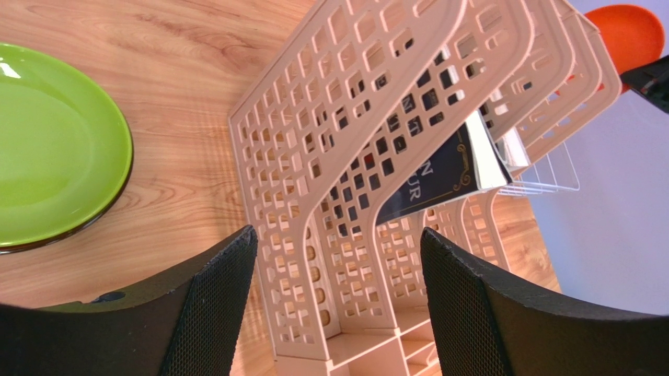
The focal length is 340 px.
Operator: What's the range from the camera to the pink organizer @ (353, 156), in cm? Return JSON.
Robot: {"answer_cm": 22.2}
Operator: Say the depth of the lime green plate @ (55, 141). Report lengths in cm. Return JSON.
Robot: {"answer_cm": 25.7}
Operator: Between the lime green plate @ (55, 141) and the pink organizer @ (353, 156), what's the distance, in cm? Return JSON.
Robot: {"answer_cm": 23.0}
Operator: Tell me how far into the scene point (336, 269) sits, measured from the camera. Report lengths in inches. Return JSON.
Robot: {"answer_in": 14.6}
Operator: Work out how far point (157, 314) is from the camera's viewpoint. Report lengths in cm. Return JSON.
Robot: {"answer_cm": 6.8}
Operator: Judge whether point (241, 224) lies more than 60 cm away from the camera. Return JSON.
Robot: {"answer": false}
